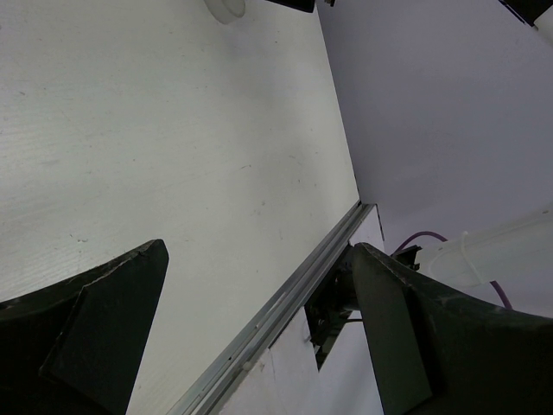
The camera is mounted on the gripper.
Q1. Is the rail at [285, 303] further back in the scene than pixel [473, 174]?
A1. No

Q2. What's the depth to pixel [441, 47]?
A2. 59.9 centimetres from the camera.

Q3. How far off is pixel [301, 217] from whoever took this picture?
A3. Looks like 48.6 centimetres.

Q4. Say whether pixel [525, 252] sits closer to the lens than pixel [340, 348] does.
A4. Yes

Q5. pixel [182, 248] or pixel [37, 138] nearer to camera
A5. Pixel [37, 138] sits closer.

